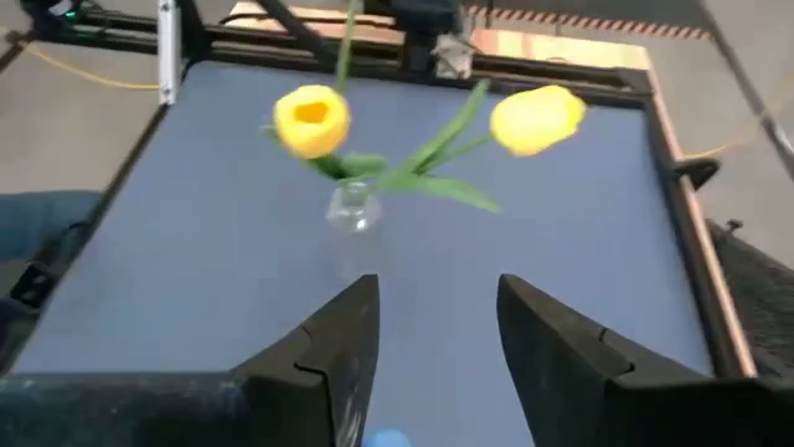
sideways move needed to align with the yellow tulips near 310,121 in centimetres? Leave out the unit. Use signs: + is left. -> +5.3
How far to go forward till I'm level with the yellow tulips near 310,121 in centimetres? Leave out the unit. -> 9.2
image from the wrist: is it up or down to get on the yellow tulips near 310,121 -> up
